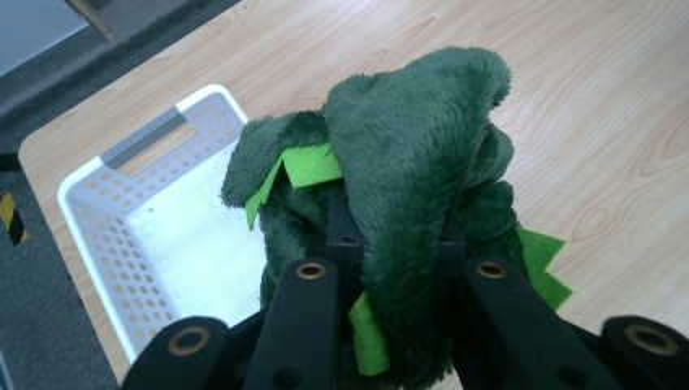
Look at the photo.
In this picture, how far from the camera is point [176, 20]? 125.5cm
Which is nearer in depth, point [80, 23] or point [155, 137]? point [155, 137]
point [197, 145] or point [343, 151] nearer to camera point [343, 151]
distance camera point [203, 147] 36.1cm
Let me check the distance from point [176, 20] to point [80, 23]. 30.7cm
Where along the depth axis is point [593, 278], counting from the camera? 30.8cm
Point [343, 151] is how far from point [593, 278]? 32.1cm
